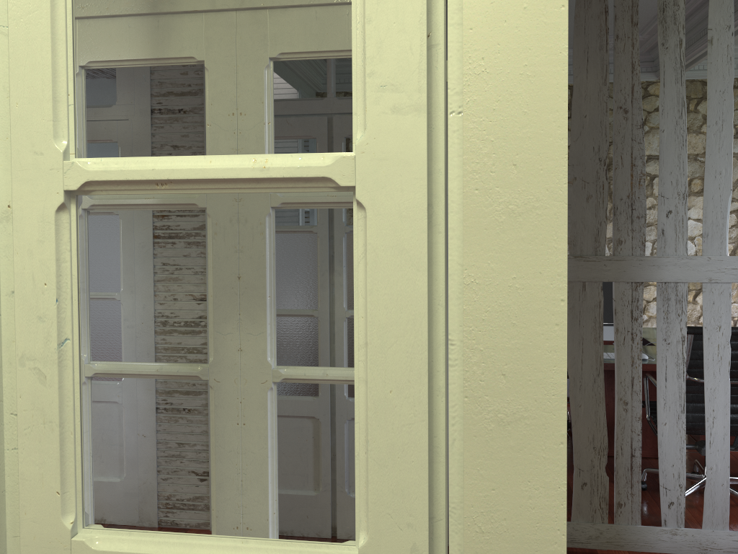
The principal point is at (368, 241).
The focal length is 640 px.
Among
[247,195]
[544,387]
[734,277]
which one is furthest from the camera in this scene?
[734,277]

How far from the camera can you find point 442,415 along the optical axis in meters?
0.70

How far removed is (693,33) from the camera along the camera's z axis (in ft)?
15.1

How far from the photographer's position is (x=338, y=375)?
1569mm

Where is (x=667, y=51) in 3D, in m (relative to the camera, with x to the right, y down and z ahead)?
(1.35, -0.86, 2.88)

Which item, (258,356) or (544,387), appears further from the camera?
(258,356)

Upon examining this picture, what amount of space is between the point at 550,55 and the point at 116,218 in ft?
9.95

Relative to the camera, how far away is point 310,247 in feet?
10.3

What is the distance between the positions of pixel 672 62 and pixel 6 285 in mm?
2909

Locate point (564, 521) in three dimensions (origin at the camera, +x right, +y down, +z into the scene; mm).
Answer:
(192, 275, 625)

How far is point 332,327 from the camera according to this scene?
314 centimetres

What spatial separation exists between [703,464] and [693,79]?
3.27 meters

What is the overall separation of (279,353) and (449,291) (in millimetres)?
2599

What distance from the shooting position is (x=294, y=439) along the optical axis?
318 centimetres

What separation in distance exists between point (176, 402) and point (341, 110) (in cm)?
168

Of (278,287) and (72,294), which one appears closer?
(72,294)

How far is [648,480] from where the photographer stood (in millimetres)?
3833

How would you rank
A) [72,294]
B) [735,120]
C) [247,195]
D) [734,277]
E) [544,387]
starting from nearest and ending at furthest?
[544,387], [72,294], [247,195], [734,277], [735,120]

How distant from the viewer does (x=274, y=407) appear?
63.3 inches

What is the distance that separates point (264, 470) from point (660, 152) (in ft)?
7.45

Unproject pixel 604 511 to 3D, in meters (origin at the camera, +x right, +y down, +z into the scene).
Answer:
(1.10, 1.26, 2.98)

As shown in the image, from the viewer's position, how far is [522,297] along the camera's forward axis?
2.05 feet
